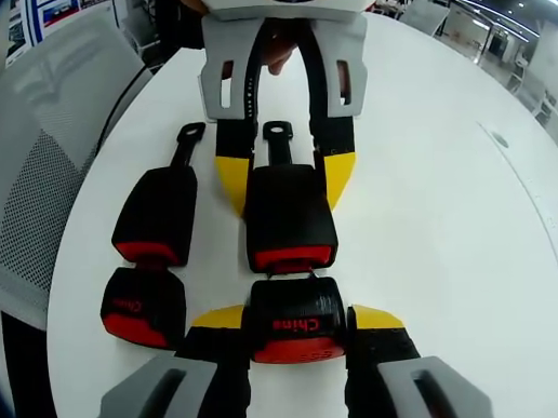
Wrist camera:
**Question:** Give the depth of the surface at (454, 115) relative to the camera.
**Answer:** I'd estimate 10.2 inches.

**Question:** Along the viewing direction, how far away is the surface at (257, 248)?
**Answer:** Approximately 4.7 inches.

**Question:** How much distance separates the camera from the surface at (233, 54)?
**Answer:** Close to 3.8 inches.

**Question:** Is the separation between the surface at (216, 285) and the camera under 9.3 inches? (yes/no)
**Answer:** yes

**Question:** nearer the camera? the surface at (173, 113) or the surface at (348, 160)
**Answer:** That would be the surface at (348, 160).

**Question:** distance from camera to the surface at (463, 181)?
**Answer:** That's 7.4 inches.

